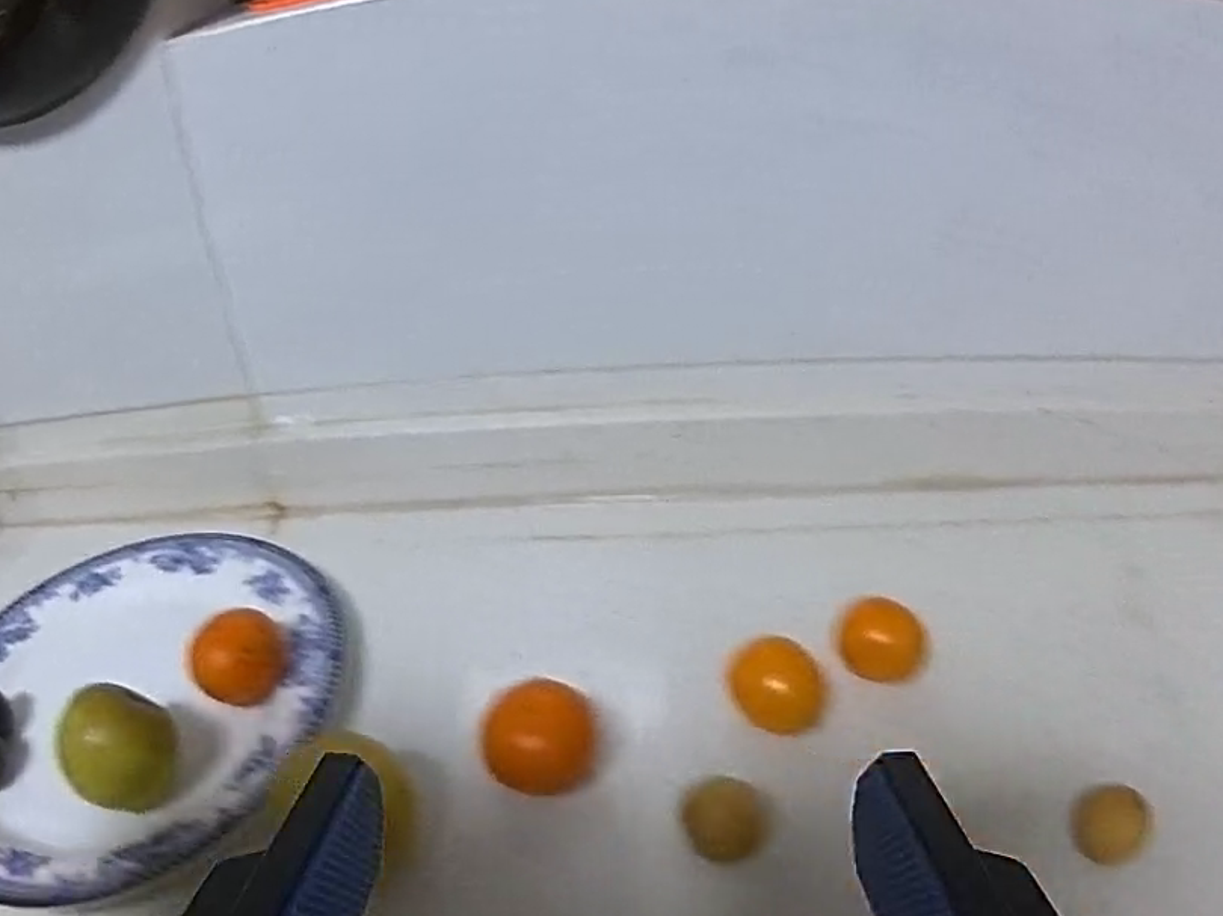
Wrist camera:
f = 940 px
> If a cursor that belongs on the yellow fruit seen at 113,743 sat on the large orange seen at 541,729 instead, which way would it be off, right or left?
right
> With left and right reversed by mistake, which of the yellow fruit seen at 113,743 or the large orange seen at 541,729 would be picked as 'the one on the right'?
the yellow fruit
